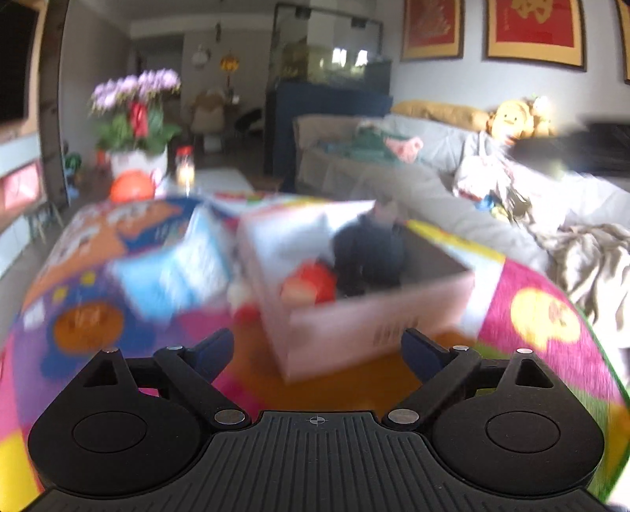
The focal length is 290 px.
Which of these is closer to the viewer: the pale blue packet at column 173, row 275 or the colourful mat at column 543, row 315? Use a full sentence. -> The pale blue packet at column 173, row 275 and the colourful mat at column 543, row 315 differ in depth, and the closer of them is the pale blue packet.
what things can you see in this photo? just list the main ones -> open box, pale blue packet, colourful mat, potted flowers, sofa, framed pictures
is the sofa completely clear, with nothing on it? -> no, there are clothes and soft toys on it.
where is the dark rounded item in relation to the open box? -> inside the open box
